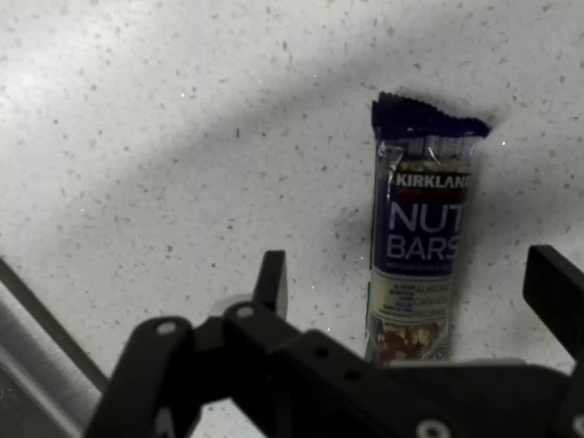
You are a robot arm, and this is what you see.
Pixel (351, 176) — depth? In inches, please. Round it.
Estimated at 7 in.

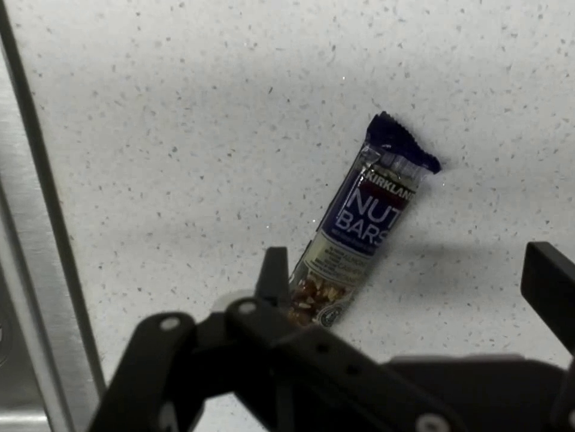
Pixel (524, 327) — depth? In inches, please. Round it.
Estimated at 11 in.

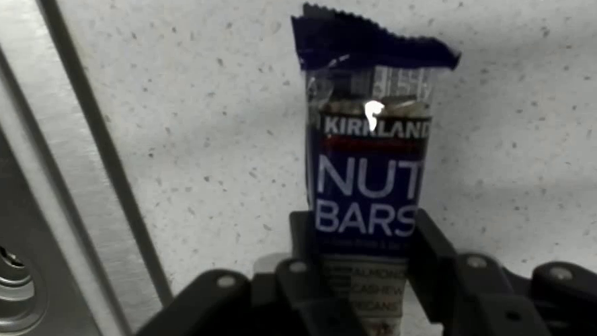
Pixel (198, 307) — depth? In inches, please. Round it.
Estimated at 4 in.

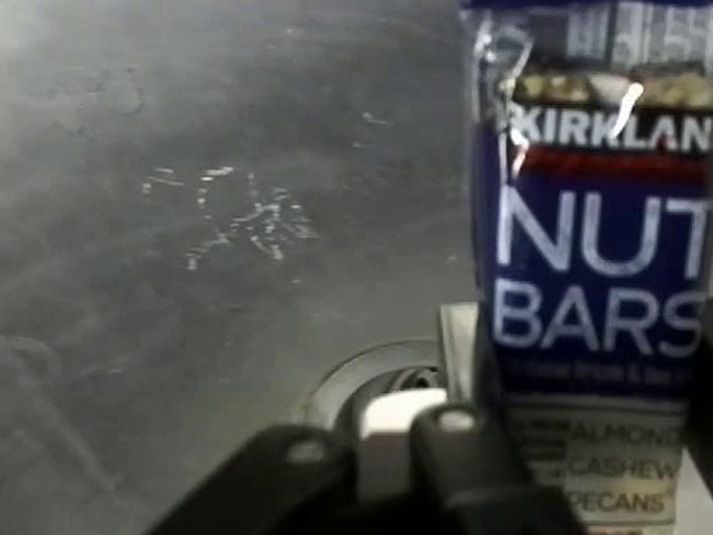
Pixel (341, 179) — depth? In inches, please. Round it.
Estimated at 14 in.

